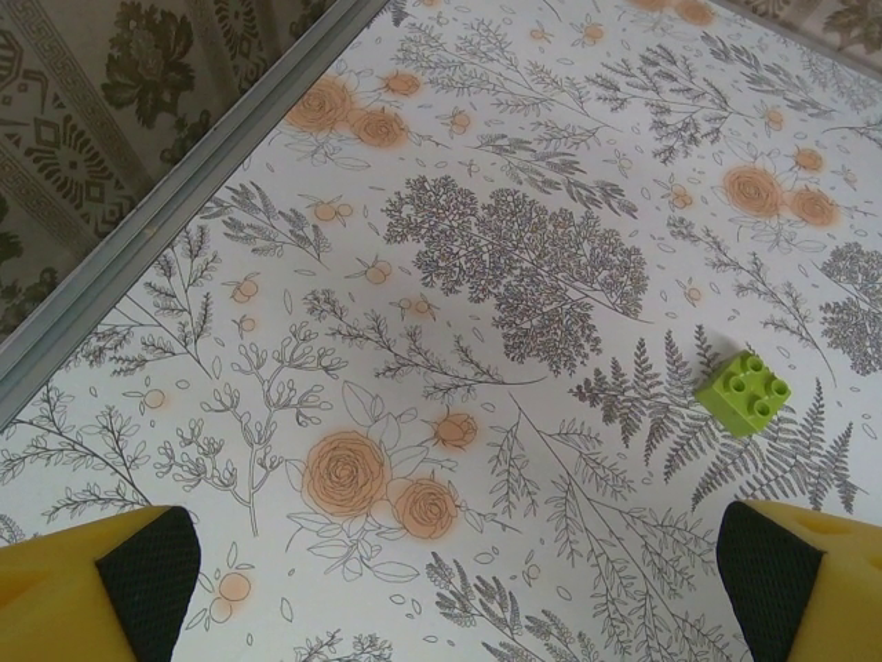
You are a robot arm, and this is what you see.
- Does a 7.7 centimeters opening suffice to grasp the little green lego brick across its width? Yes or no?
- Yes.
